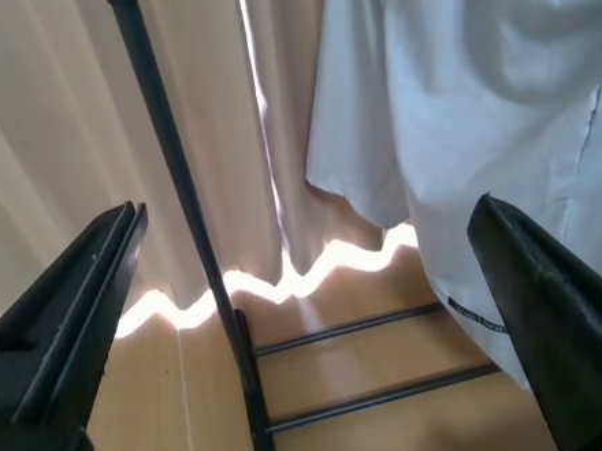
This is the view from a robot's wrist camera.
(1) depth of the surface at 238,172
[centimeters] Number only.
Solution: 75
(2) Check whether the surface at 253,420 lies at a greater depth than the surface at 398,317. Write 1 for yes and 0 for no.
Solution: 0
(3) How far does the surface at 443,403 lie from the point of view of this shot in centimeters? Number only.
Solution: 82
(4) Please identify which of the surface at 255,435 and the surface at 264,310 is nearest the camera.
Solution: surface at 255,435
